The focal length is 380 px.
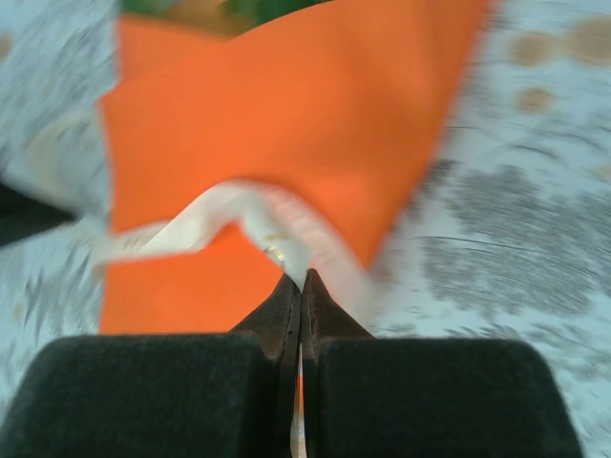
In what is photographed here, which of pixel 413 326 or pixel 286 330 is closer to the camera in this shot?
pixel 286 330

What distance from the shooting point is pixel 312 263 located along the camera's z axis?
0.823ft

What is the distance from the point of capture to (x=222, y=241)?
0.282 metres

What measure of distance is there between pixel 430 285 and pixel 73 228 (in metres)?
0.350

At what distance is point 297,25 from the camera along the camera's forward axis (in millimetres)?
253

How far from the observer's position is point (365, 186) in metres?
0.244

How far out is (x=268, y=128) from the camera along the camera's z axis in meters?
0.266

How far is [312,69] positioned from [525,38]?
0.158 meters

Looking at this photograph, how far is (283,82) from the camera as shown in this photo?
0.856 feet

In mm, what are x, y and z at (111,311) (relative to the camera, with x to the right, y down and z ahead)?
(-158, 68, 300)

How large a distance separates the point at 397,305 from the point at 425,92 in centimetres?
14.9

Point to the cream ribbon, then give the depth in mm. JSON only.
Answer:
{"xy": [229, 202], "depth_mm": 271}

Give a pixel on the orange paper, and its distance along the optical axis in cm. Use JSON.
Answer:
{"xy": [286, 114], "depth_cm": 26.1}

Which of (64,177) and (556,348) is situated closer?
(556,348)

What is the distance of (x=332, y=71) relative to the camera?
24.9 centimetres

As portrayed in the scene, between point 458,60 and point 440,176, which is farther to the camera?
point 440,176

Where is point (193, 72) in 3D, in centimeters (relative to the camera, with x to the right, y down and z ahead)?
(-8.8, -12.0, 28.9)

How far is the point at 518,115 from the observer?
264 mm

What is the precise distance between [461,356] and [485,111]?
282 mm
